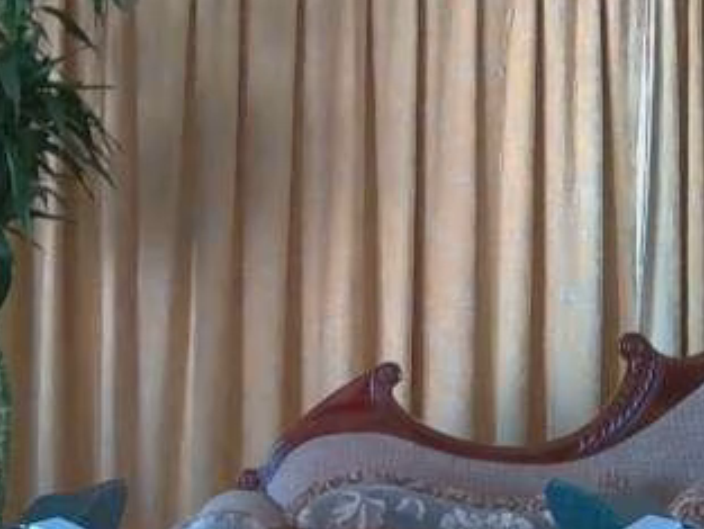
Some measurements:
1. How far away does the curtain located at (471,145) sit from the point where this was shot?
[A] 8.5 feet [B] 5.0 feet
[A]
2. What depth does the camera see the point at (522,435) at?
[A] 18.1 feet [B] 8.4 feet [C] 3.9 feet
[B]
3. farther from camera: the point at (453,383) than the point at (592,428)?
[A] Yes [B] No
[A]
